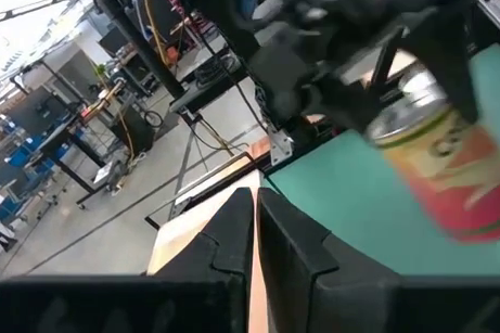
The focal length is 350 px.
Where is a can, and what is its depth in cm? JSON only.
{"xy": [475, 195], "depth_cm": 23.3}
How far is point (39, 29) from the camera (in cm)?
483.1
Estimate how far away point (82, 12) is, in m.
4.913
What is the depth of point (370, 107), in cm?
30.1
